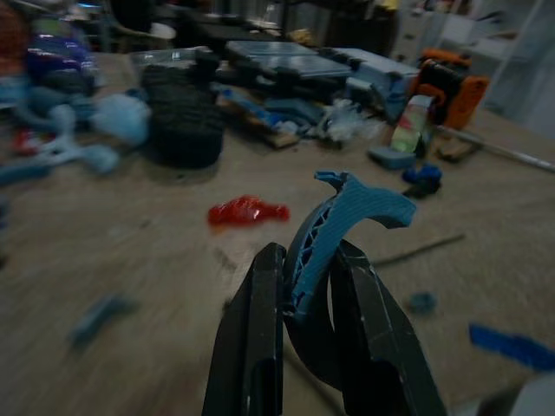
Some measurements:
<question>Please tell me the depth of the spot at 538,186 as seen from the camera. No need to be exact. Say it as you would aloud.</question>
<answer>Four hundred seventeen millimetres.</answer>
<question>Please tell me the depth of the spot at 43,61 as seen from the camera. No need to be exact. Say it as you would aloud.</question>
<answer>Three hundred fifty-six millimetres.</answer>
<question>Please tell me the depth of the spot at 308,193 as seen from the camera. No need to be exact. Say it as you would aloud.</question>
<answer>Three hundred twenty-two millimetres.</answer>
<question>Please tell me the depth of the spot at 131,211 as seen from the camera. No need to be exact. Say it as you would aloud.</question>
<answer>Two hundred sixty-four millimetres.</answer>
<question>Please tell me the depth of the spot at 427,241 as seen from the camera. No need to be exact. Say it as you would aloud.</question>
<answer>Two hundred ninety-two millimetres.</answer>
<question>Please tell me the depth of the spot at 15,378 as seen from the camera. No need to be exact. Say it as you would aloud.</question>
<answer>One hundred fifty-six millimetres.</answer>
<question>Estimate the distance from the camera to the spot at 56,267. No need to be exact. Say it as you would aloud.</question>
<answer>Two hundred ten millimetres.</answer>
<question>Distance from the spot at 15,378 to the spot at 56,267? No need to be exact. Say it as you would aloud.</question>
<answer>Sixty-nine millimetres.</answer>
